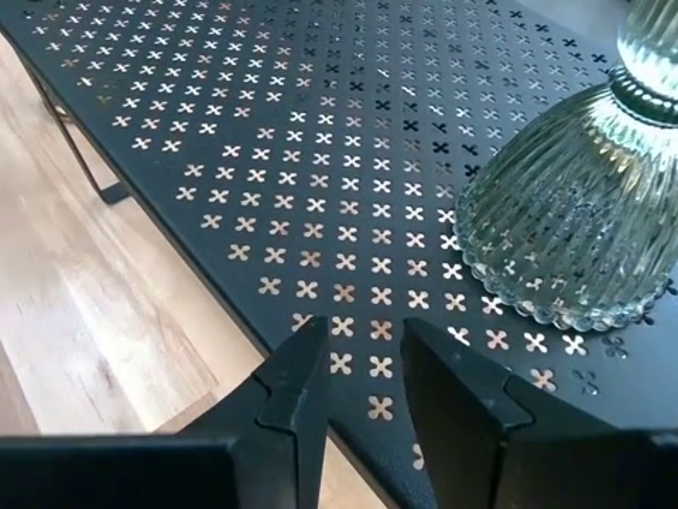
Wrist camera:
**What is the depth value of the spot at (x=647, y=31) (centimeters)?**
Depth: 9.5 centimeters.

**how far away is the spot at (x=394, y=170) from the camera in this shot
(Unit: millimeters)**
Somewhere near 171 millimeters.

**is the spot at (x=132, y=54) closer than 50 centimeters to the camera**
yes

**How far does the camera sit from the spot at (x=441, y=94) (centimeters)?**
Roughly 19.8 centimeters from the viewpoint.

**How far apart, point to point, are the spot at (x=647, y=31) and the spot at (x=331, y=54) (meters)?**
Close to 0.143 meters.

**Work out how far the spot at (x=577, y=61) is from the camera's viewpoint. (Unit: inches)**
Close to 8.4 inches.

